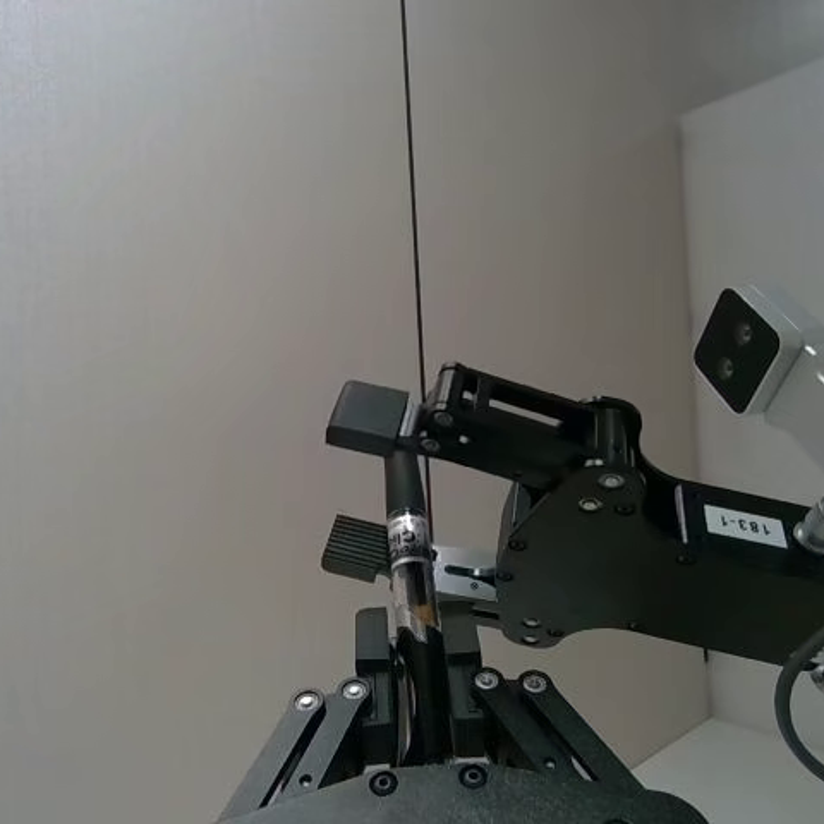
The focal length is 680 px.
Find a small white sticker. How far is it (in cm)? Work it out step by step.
Pixel: (757, 533)
Edges: (705, 518), (784, 534)
Size in the image = sqrt((784 - 705)^2 + (534 - 518)^2) = 81 px
Real size ≈ 2.2 cm
Depth = focal length * real size / size in the image = 680 * 2.2 / 81 = 18.5 cm
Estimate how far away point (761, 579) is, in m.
0.174
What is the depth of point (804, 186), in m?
0.646
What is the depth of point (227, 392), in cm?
42.7
